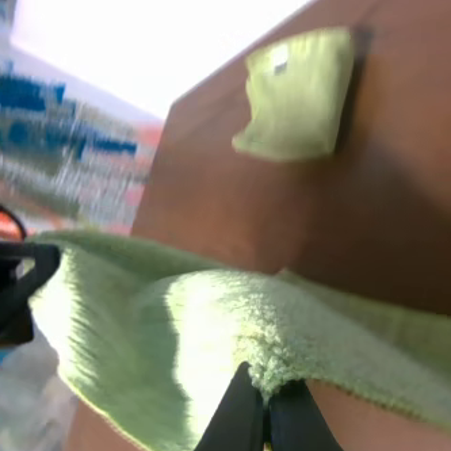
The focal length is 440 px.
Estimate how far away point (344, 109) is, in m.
0.45
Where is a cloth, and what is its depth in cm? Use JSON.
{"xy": [299, 69], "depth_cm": 46.4}
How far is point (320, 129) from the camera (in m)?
0.43
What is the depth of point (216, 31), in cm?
78.5
